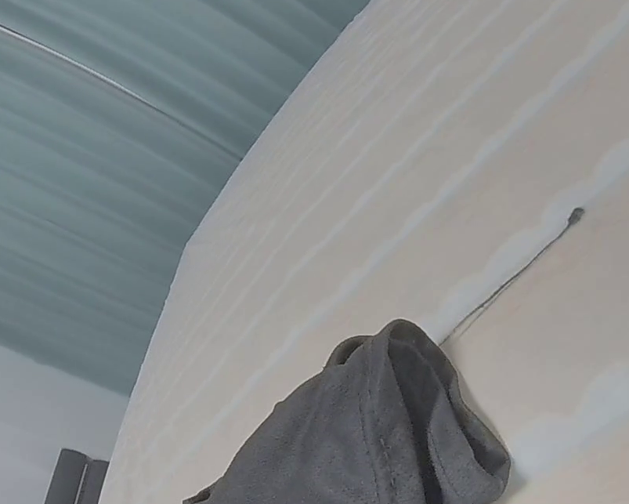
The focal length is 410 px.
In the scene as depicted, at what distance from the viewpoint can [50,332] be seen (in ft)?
6.746

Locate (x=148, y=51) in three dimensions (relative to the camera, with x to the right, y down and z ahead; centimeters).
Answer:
(-59.6, -76.0, 145.9)

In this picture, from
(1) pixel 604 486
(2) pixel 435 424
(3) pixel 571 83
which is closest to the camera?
(1) pixel 604 486

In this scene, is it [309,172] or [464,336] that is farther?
[309,172]

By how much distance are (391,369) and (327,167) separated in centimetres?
33.1

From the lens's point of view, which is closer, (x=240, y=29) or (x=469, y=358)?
(x=469, y=358)

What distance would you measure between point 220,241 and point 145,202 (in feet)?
3.722

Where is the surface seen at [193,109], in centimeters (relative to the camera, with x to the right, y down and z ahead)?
(-45.7, -55.8, 158.0)

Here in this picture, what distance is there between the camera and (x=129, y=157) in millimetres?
1659

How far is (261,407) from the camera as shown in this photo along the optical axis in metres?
0.261

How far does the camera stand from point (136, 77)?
4.925ft

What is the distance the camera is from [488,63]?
27.1 centimetres

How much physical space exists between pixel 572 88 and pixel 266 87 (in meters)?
1.502

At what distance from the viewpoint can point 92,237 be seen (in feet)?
5.992

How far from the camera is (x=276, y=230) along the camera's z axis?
1.544 ft

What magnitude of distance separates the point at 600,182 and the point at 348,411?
0.128 metres

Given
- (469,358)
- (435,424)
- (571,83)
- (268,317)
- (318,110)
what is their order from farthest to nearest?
1. (318,110)
2. (268,317)
3. (571,83)
4. (469,358)
5. (435,424)

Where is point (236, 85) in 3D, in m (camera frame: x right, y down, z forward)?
(-0.289, -0.629, 1.546)

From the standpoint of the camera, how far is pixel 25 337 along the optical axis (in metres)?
2.049

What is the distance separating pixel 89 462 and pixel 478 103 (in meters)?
2.464

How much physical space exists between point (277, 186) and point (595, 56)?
0.462m

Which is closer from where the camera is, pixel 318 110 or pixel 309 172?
pixel 309 172

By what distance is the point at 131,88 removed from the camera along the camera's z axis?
1521 millimetres
